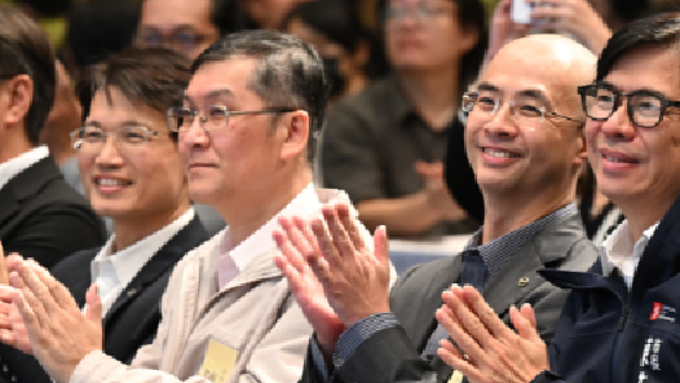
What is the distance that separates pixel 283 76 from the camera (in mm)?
6632

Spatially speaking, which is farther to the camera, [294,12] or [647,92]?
[294,12]

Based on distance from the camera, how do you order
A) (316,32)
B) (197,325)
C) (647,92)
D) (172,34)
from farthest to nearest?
(316,32), (172,34), (197,325), (647,92)

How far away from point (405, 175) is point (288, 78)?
13.5ft

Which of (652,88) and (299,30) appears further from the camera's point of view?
(299,30)

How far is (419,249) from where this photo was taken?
8491mm

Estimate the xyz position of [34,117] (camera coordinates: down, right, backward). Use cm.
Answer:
(-17, -69, -802)

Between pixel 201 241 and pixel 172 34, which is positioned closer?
pixel 201 241

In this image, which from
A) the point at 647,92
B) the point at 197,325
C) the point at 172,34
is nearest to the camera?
the point at 647,92

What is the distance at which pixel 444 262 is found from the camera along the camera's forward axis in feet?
20.5

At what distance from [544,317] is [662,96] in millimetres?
486

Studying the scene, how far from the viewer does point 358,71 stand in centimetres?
1270

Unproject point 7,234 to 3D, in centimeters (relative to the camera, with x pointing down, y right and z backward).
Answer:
(9, -70, -755)

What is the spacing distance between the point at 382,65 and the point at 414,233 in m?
3.10

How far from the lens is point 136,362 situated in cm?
648

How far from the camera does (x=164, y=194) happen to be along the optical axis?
7.12 m

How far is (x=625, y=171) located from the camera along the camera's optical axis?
5383mm

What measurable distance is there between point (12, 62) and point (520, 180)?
2244 millimetres

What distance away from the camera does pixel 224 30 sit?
1049cm

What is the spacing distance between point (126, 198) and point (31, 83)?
1035mm

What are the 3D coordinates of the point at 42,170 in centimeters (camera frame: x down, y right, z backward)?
(-5, -65, -774)

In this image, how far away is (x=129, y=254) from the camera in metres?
7.06

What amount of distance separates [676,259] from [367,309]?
60 cm
